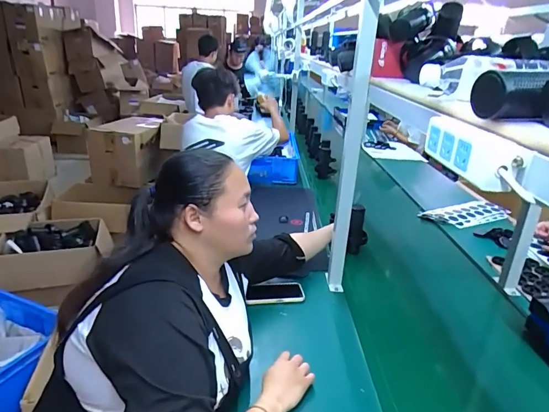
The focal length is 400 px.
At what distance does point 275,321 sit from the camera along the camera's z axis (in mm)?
1086

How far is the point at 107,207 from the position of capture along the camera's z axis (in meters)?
2.610

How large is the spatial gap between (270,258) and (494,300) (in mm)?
767

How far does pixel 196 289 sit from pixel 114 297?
14.4 centimetres

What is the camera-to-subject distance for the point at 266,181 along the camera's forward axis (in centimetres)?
210.3

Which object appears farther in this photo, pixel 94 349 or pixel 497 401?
pixel 497 401

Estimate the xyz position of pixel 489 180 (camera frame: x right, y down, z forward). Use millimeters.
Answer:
(227, -26, 420)

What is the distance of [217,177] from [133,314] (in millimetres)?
289

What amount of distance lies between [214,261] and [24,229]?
6.569 feet

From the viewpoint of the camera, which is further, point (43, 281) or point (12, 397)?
point (43, 281)

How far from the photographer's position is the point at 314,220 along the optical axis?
1731mm

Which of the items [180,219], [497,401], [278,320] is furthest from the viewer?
[497,401]

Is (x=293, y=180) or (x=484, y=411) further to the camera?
(x=293, y=180)

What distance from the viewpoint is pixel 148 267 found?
2.373ft

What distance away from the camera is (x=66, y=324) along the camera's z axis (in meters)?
0.773

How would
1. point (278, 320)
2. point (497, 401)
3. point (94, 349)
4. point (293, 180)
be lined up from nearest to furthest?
point (94, 349), point (278, 320), point (497, 401), point (293, 180)

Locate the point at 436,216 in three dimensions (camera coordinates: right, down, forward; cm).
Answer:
(71.1, 4.5, 174.7)

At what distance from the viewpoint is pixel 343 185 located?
120.0 centimetres

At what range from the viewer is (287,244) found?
1180 millimetres

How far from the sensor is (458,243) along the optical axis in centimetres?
155.1

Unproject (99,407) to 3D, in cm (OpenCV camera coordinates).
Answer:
(-30.7, 35.3, 69.7)

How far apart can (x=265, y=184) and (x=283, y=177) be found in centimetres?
10.1

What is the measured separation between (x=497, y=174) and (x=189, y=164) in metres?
0.551
